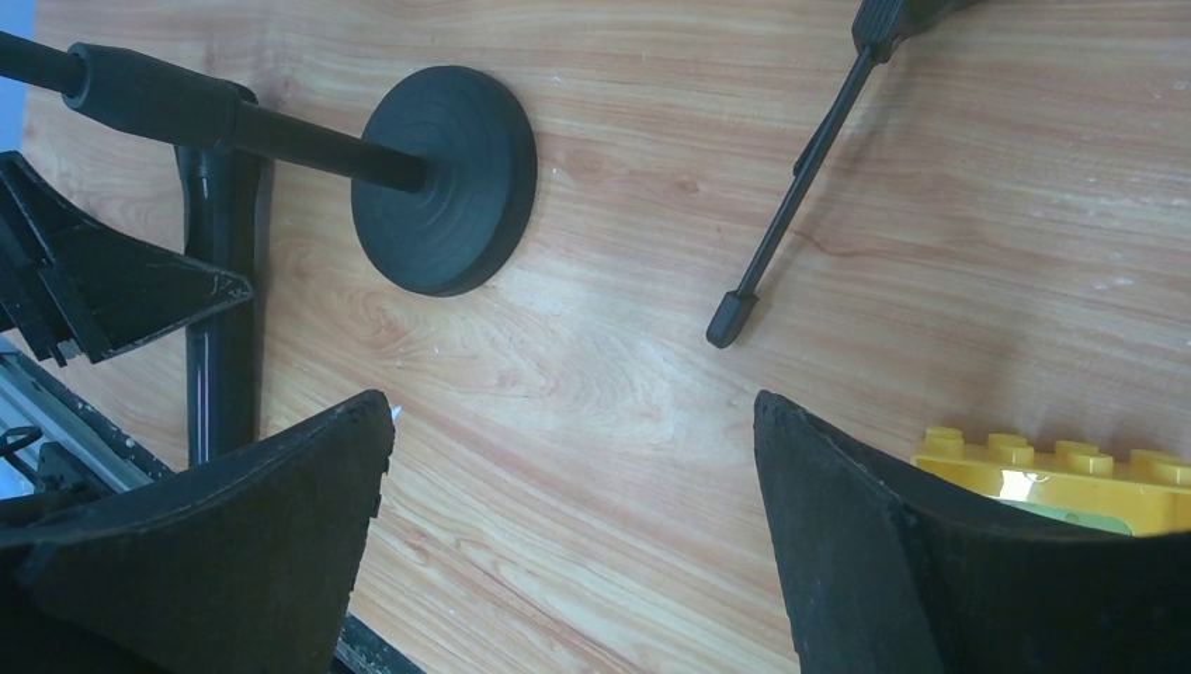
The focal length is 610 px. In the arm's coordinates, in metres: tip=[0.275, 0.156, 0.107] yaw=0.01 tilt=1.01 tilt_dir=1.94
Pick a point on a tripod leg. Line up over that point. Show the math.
Tripod leg: at (787, 212)
Where the gripper would land: (699, 387)
Offset right in the image: about 0.039 m
Offset up in the image: about 0.059 m
Image right, in the arm's axes = (cos(yaw), sin(yaw)) = (cos(0.01), sin(0.01)) = (1.000, 0.010)
Image up, in the arm's axes = (-sin(yaw), cos(yaw)) = (-0.010, 1.000)
Move = offset right * image right + offset up * image up = 0.039 * (1.000, 0.010) + 0.059 * (-0.010, 1.000) = (0.038, 0.059) m
New position = tip + move = (0.275, 0.156) + (0.038, 0.059) = (0.313, 0.215) m
Length of the move = sqrt(0.038^2 + 0.059^2) = 0.070 m
Lined up before moving (within 0.02 m)? 0.070 >= 0.02, so no
